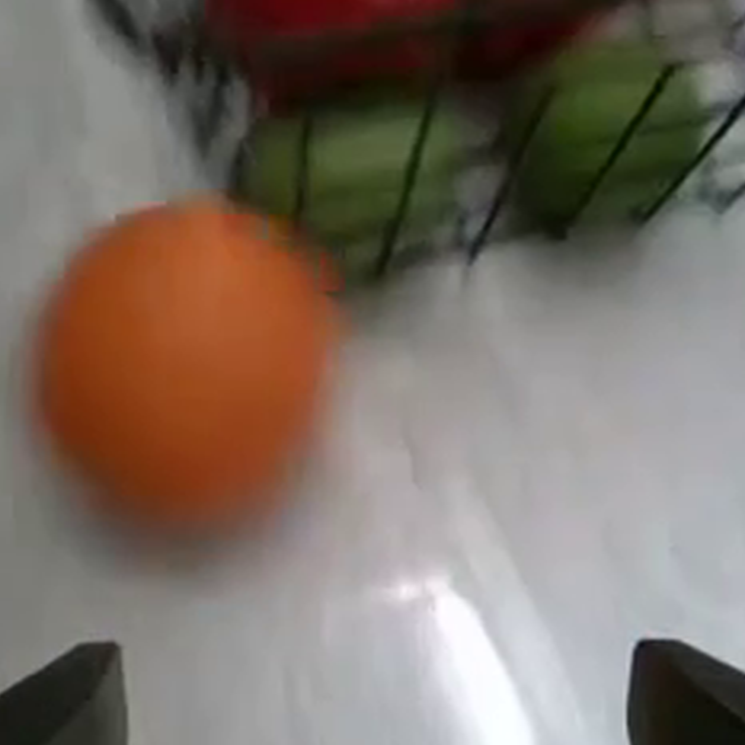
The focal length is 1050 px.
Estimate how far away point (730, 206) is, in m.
0.289
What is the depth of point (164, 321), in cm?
21.4
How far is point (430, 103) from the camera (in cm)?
25.1
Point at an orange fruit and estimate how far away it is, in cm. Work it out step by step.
Location: (183, 362)
Endpoints: (145, 526), (215, 204)
Apparent size = sqrt((215 - 145)**2 + (526 - 204)**2) = 330 px
True size ~ 7.2 cm
Depth = focal length * true size / apparent size = 1050 * 7.2 / 330 = 22.9 cm
